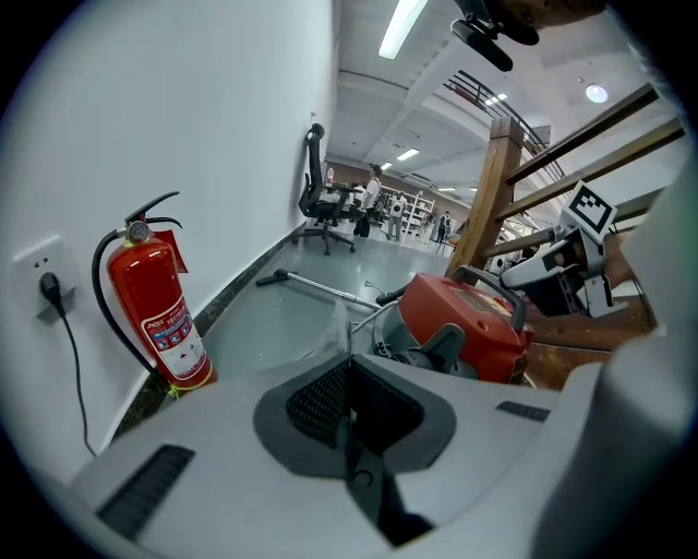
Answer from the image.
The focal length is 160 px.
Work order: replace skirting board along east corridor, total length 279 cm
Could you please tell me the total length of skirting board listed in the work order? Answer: The work order lists a total length of 279 cm.
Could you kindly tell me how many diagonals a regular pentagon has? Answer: Five diagonals.
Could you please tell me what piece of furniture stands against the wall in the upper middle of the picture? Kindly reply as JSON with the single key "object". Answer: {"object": "office chair"}
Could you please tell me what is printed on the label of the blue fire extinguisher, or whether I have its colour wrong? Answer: The fire extinguisher is red, not blue.
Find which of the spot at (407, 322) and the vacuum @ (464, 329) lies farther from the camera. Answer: the spot at (407, 322)
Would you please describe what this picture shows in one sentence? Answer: A fisheye view of a large indoor workspace shows a fire extinguisher beside a white wall, a red machine on the grey floor, a wooden railing, an office chair and people in the background.
